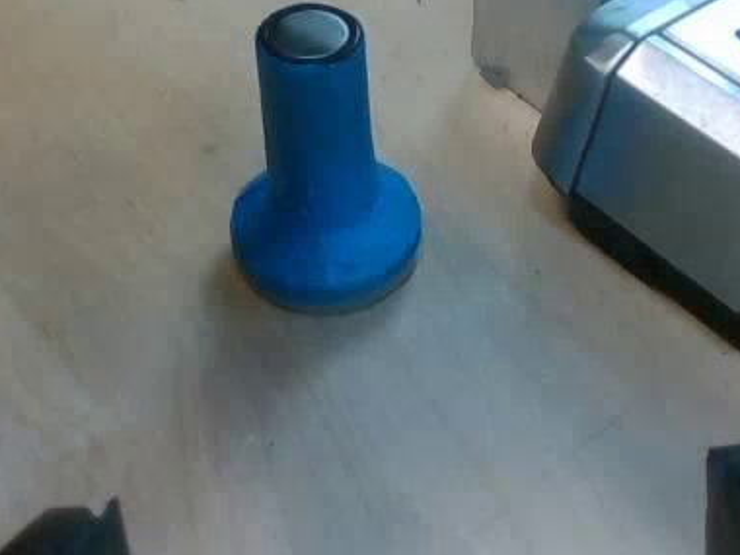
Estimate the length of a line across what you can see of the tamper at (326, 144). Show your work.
Physical size: about 7.6 cm
Opposite edges: (326, 4), (326, 312)
Size in pixels = 312 - 4 = 308 px
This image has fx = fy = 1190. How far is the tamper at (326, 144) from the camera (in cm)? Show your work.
Distance from the camera = focal length * physical size / size in pixels = 1190 * 7.6 / 308 = 29.4 cm
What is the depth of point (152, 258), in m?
0.321
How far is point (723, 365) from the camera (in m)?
0.294
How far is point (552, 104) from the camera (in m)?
0.310
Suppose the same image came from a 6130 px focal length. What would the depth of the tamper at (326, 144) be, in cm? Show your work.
Distance from the camera = focal length * physical size / size in pixels = 6130 * 7.6 / 308 = 151.3 cm
